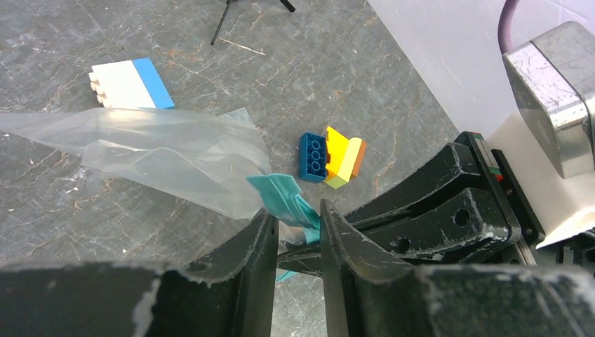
if the hand moves 10 centimetres straight ahead, does it still fall short of the blue strip at (143, 64)
Reply YES or NO. Answer: YES
How far should the hand move laterally to line up with the blue strip at (143, 64)? Answer: 17.0 centimetres left
